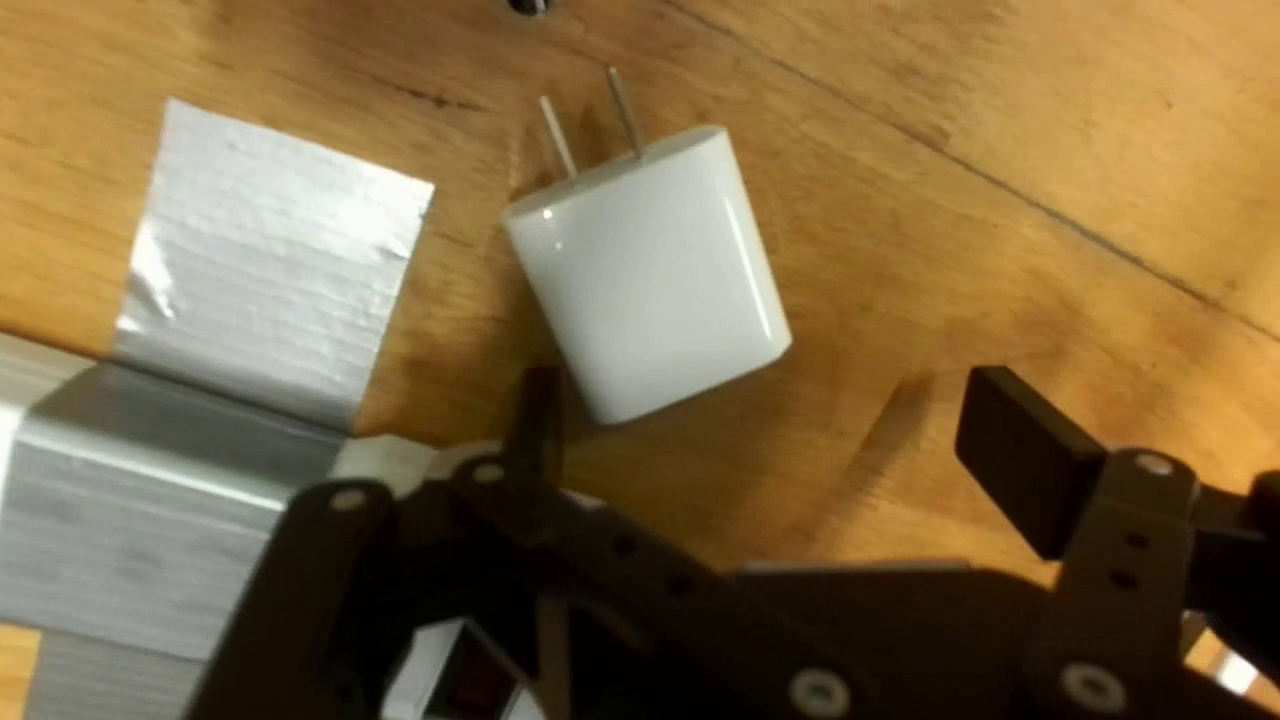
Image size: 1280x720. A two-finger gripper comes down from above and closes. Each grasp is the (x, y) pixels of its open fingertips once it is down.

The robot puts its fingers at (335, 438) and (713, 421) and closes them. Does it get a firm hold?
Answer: No

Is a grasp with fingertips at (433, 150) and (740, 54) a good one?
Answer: No

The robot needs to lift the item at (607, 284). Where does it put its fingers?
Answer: [[497, 333], [789, 209]]

